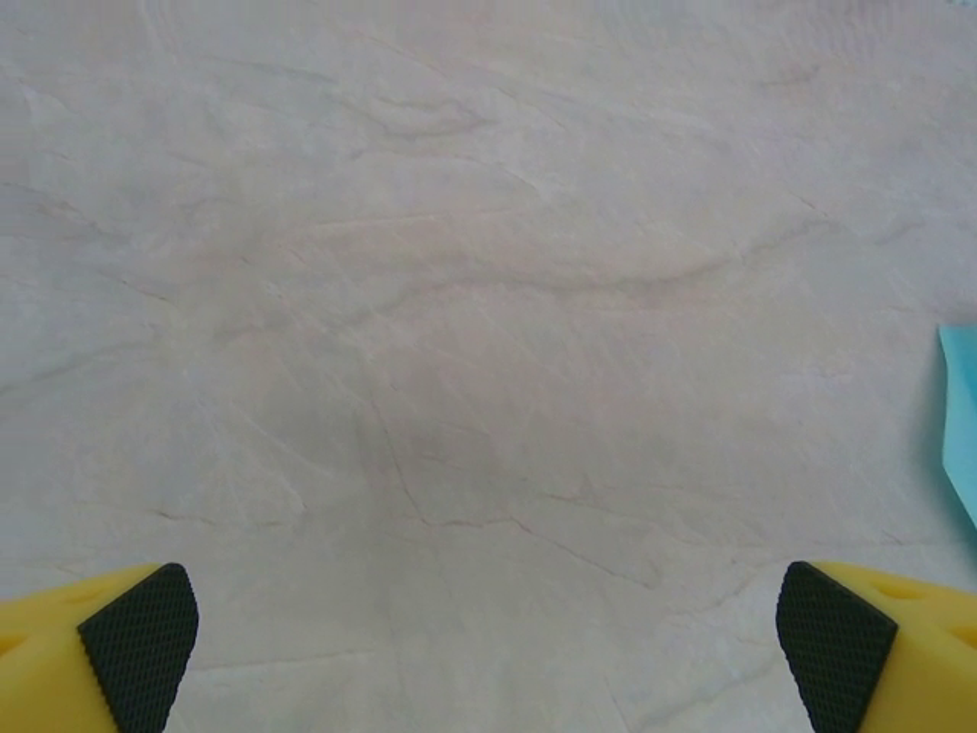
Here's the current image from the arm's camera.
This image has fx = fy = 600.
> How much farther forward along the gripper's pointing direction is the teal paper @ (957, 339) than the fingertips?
It's 21.3cm.
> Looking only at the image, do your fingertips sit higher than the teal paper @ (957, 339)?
No.
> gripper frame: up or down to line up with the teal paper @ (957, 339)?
The gripper should go down.
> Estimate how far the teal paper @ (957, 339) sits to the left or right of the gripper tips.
Best guess: 24.7cm right.
